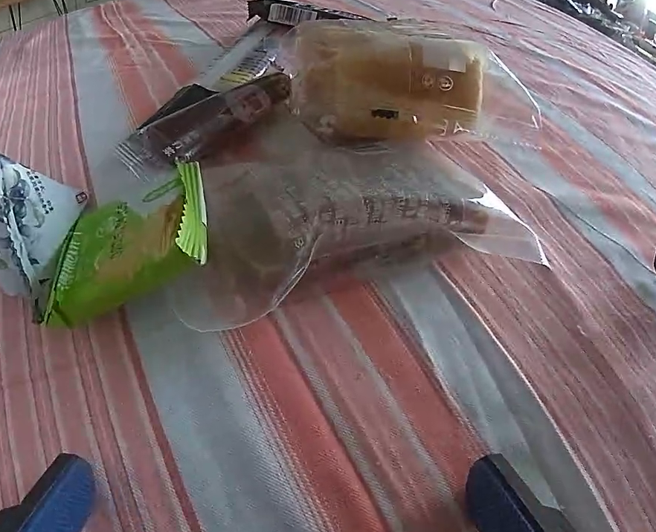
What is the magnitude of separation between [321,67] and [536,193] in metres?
0.114

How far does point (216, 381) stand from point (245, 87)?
0.478ft

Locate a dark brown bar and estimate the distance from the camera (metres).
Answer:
[213, 123], 0.190 metres

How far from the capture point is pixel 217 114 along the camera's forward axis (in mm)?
192

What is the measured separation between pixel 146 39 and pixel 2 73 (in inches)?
5.20

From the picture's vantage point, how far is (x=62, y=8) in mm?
1943

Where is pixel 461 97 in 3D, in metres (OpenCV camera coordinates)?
(0.058, -0.074, 0.184)

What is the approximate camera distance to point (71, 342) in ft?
0.418

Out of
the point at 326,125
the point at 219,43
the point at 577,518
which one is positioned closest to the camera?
the point at 577,518

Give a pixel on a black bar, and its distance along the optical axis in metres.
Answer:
(302, 13), 0.291 metres

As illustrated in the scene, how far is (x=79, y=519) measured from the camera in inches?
3.37

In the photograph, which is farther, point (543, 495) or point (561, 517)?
point (543, 495)

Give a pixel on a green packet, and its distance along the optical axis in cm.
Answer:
(123, 257), 12.4 cm

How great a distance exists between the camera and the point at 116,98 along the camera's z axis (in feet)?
0.800

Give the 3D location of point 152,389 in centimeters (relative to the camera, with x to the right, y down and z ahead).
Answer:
(-4.9, 3.4, 11.9)

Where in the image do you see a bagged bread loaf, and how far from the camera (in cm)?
[391, 86], 17.8 cm

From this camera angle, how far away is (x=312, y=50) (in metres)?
0.192

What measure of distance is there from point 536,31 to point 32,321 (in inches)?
21.98

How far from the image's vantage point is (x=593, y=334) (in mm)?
148

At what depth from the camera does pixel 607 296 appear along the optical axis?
0.163m

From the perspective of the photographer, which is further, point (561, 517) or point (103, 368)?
point (103, 368)

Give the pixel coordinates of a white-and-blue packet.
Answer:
(12, 220)
